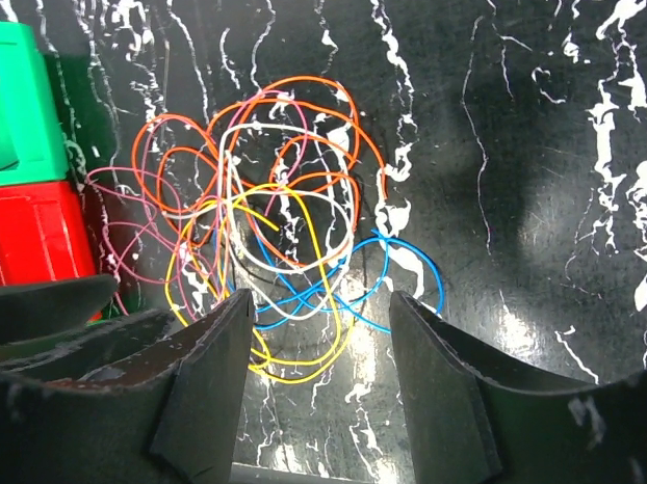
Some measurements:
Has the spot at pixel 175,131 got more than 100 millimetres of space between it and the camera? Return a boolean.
True

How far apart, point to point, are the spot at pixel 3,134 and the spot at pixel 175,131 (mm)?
Approximately 206 millimetres.

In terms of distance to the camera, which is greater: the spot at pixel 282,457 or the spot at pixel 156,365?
The spot at pixel 282,457.

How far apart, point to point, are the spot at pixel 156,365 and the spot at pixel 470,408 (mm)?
Approximately 59 millimetres.

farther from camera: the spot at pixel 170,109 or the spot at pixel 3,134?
The spot at pixel 3,134.

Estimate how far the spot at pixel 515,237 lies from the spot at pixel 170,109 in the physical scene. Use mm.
Approximately 259 millimetres.

